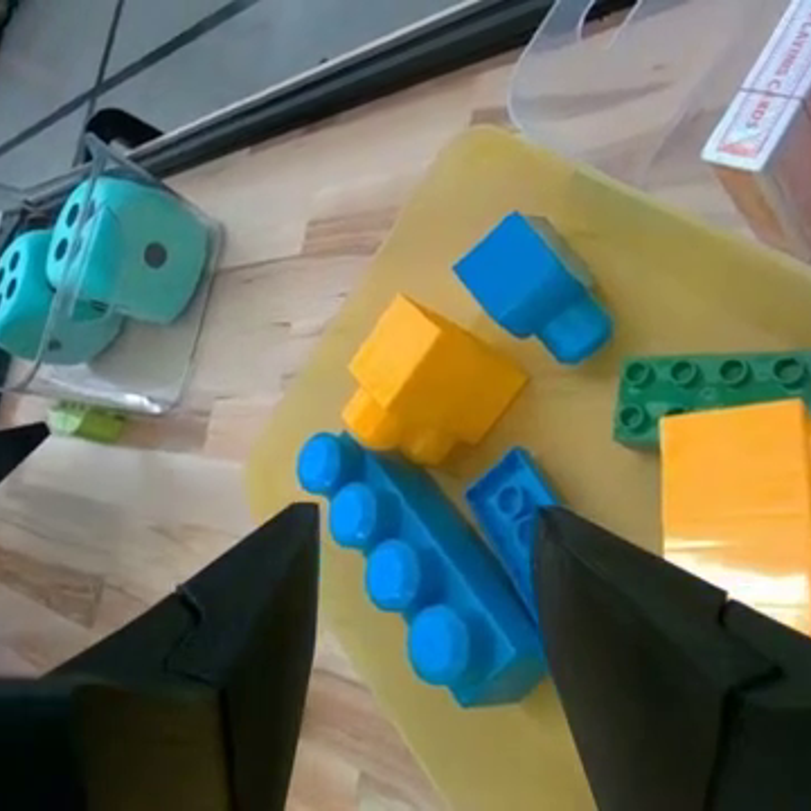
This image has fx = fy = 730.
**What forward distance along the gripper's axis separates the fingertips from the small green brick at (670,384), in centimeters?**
14.6 centimeters

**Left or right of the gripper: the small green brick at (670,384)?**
right

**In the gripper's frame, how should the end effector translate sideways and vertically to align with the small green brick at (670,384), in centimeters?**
right by 9.8 centimeters and down by 2.5 centimeters

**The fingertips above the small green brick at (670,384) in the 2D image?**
no

